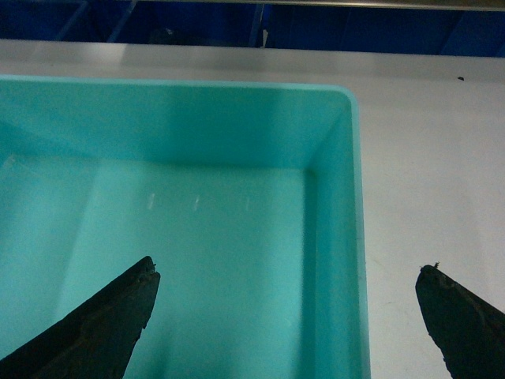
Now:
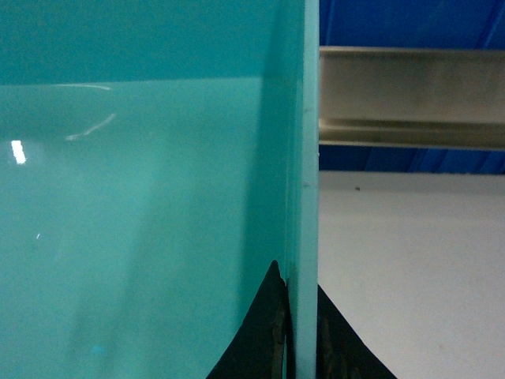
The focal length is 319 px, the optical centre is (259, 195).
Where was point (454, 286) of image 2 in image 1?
out of view
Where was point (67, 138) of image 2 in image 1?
out of view
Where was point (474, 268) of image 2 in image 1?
out of view
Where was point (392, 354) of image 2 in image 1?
[492, 266]
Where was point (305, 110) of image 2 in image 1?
moved
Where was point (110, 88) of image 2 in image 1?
out of view
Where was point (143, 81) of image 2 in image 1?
out of view
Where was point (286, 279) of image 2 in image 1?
on the gripper
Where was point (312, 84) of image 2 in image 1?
moved
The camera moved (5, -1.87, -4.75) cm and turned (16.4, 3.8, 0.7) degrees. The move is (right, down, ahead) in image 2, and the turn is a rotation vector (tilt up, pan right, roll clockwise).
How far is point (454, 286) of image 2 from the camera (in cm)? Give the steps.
In image 1: out of view, so can't triangulate
Estimated depth ≈ 32.9 cm
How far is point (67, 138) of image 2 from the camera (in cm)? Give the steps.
In image 1: out of view, so can't triangulate
Estimated depth ≈ 19.7 cm
